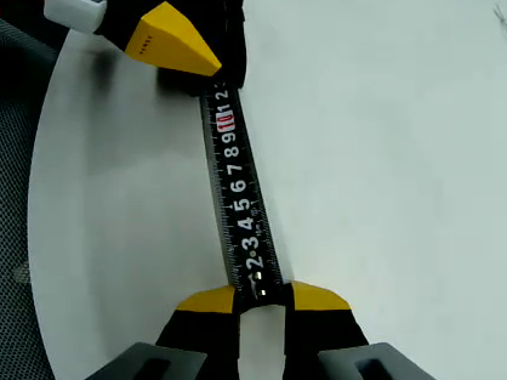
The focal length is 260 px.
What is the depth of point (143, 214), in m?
0.135
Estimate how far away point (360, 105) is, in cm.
15.9
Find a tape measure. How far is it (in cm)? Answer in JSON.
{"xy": [254, 272], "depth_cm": 10.7}
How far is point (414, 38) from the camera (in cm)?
18.7
